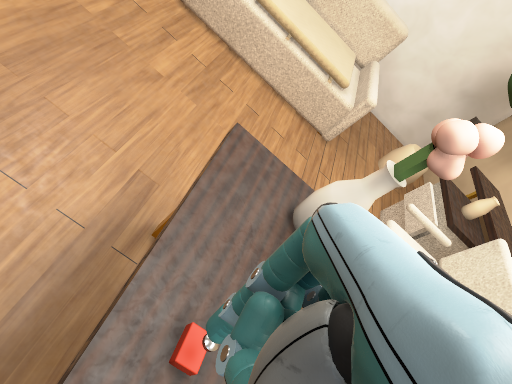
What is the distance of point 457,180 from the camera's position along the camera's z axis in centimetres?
400.1

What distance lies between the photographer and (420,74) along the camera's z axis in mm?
4006

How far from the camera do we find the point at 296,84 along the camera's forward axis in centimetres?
300.2

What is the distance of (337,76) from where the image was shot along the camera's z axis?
2.93 m

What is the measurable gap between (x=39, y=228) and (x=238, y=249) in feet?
3.04

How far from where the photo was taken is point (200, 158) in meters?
2.14

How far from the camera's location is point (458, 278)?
229.6 centimetres

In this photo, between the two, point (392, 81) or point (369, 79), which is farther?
point (392, 81)

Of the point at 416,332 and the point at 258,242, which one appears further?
the point at 258,242

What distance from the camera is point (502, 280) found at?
2.06m

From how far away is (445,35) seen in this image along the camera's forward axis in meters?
3.68

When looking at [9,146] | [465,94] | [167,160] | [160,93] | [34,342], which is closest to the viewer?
[34,342]

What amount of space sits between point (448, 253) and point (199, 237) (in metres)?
2.47

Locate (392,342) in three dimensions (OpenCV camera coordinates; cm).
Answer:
(3.0, 3.3, 7.5)

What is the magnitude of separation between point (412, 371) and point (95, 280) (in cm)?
157.0

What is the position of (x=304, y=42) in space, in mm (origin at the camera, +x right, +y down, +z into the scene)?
(403, -1242, 2825)

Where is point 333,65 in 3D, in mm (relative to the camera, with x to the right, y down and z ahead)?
(662, -1080, 2904)

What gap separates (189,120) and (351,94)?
5.370 ft

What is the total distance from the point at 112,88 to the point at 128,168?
53.6 cm

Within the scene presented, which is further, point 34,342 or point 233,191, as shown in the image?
point 34,342

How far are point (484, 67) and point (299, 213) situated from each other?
382.7 cm

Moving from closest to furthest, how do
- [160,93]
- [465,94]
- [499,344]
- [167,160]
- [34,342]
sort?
[499,344], [34,342], [167,160], [160,93], [465,94]

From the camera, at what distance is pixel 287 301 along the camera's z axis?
165 mm
